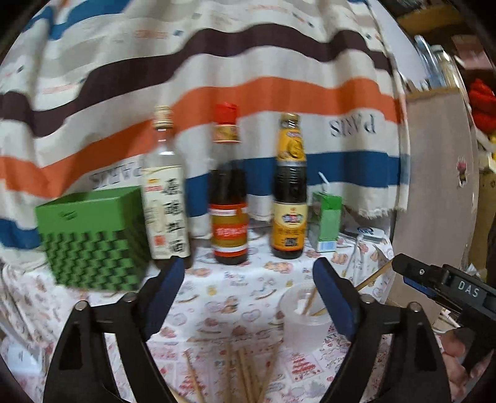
the small green carton at (324, 220) camera distance (cm) = 32.2
width of the yellow label at (290, 216) (cm) = 5.5
front-most of the yellow label at (290, 216), the green woven basket = green woven basket
